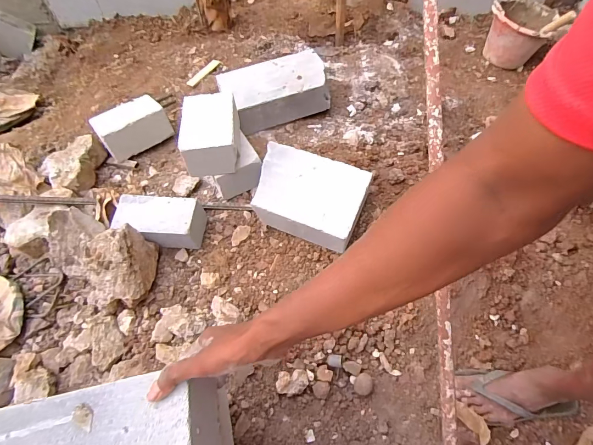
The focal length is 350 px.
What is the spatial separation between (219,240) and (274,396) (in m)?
0.391

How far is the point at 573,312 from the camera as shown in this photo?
2.990 ft

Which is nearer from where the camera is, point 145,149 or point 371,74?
point 145,149

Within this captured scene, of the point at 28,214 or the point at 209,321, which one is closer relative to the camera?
the point at 209,321

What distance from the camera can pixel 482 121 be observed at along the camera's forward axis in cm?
132.0

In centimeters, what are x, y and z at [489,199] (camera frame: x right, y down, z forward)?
(13.7, -1.6, 24.6)

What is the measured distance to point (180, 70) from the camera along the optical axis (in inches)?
49.22

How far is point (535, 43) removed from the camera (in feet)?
4.595

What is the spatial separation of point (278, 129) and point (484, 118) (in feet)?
2.697

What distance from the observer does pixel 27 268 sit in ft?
2.876

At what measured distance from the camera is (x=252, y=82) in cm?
103.8

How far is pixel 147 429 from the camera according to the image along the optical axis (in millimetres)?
364

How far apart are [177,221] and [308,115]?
0.541 meters

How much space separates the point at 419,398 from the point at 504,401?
18.0cm

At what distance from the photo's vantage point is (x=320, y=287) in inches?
12.89

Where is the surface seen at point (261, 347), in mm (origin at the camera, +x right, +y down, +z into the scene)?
(-37, 131, 362)

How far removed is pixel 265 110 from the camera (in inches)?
40.09

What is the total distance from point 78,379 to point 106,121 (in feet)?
2.250

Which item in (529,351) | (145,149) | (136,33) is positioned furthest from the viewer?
(136,33)

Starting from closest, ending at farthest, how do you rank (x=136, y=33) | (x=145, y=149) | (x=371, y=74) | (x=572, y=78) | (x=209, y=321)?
1. (x=572, y=78)
2. (x=209, y=321)
3. (x=145, y=149)
4. (x=371, y=74)
5. (x=136, y=33)

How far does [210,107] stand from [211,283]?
1.411ft

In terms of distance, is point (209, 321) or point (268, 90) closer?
point (209, 321)

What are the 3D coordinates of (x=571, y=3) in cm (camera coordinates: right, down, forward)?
(144.3, -114.9, 181.5)
